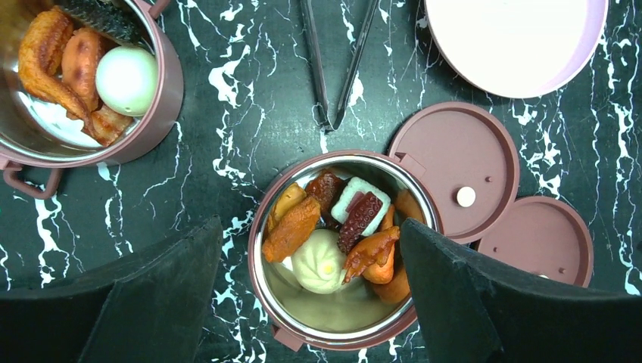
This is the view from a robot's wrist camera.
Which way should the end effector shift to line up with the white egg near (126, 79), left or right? left
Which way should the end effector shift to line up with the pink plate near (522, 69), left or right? right
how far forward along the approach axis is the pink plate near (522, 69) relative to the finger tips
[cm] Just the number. 22.5
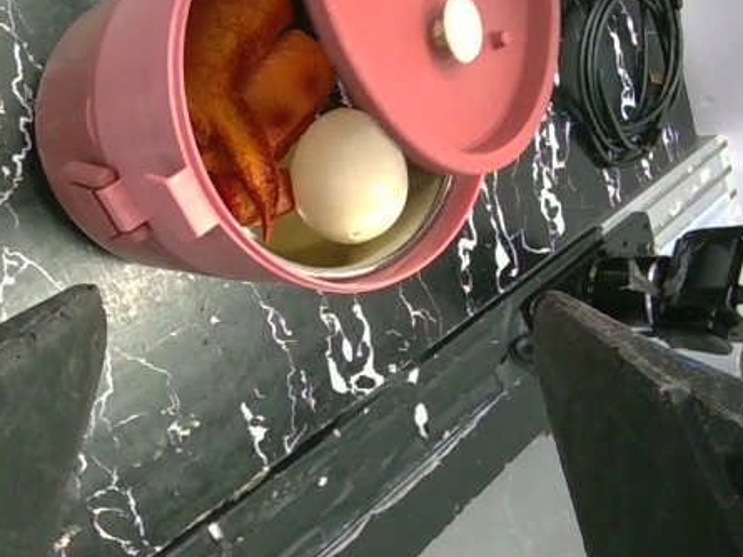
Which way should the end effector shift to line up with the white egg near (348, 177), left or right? right
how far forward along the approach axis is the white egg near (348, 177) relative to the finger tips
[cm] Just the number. 11.0
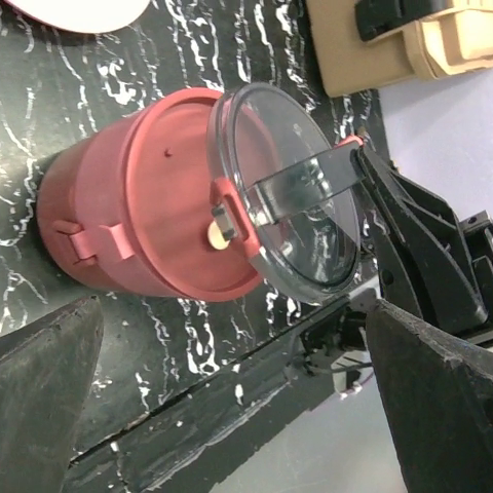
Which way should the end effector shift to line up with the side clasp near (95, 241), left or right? left
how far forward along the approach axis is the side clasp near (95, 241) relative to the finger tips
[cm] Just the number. 11.1
